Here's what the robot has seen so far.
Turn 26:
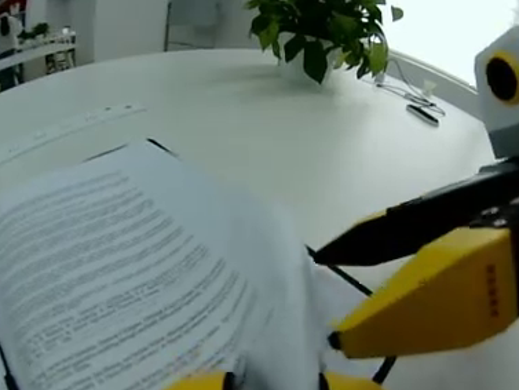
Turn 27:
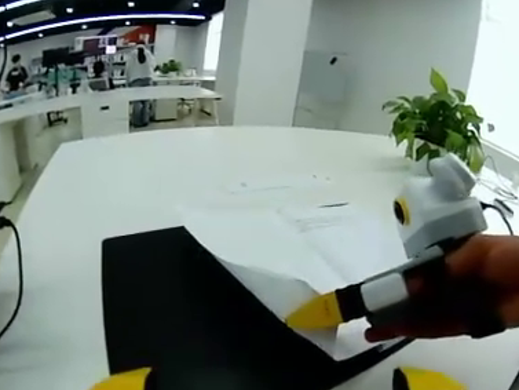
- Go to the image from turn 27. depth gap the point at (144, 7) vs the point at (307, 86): 1873mm
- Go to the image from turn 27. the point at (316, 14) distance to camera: 3405mm
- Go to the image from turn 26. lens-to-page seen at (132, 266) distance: 159mm
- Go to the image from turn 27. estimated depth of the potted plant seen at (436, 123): 829mm
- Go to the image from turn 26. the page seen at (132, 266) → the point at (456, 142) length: 742mm
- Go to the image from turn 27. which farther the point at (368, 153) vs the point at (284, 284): The point at (368, 153)
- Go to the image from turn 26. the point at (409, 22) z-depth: 1731mm
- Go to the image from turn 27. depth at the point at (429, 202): 203mm
